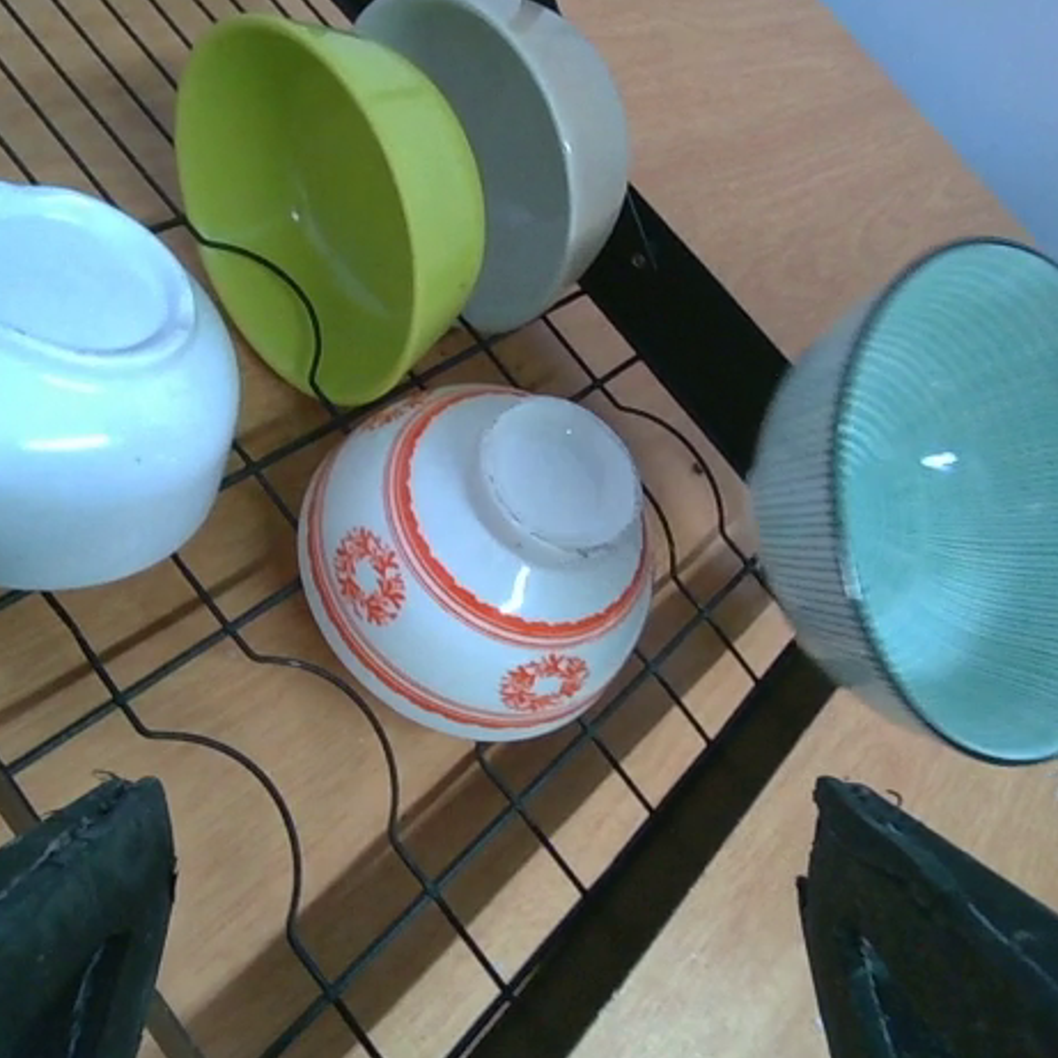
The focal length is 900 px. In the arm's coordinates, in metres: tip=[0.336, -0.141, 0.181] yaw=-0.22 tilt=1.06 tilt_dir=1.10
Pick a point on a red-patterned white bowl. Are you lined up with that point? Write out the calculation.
Red-patterned white bowl: at (476, 572)
Going straight down, the gripper lands at: (207, 960)
Offset right in the image ≈ 0.039 m
Offset up in the image ≈ 0.085 m
Image right, in the arm's axes = (cos(yaw), sin(yaw)) = (cos(-0.22), sin(-0.22)) = (0.976, -0.218)
Image up, in the arm's axes = (-sin(yaw), cos(yaw)) = (0.218, 0.976)
Move = offset right × image right + offset up × image up = 0.039 × (0.976, -0.218) + 0.085 × (0.218, 0.976) = (0.057, 0.074) m
Goal = tip + move = (0.336, -0.141) + (0.057, 0.074) = (0.393, -0.067) m
Length of the move = √(0.057² + 0.074²) = 0.093 m
Lined up (within 0.02 m)? 0.093 ≥ 0.02, so no
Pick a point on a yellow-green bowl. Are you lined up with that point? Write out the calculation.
Yellow-green bowl: at (324, 154)
Going straight down, the gripper lands at: (207, 960)
Offset right in the image ≈ -0.013 m, ignoring height (the point only appears right of the landing spot because of the viewpoint)
Offset up in the image ≈ 0.232 m
Image right, in the arm's axes = (cos(yaw), sin(yaw)) = (cos(-0.22), sin(-0.22)) = (0.976, -0.218)
Image up, in the arm's axes = (-sin(yaw), cos(yaw)) = (0.218, 0.976)
Move = offset right × image right + offset up × image up = -0.013 × (0.976, -0.218) + 0.232 × (0.218, 0.976) = (0.038, 0.229) m
Goal = tip + move = (0.336, -0.141) + (0.038, 0.229) = (0.374, 0.088) m
Length of the move = √(0.038² + 0.229²) = 0.232 m
Lined up (within 0.02 m)? 0.232 ≥ 0.02, so no
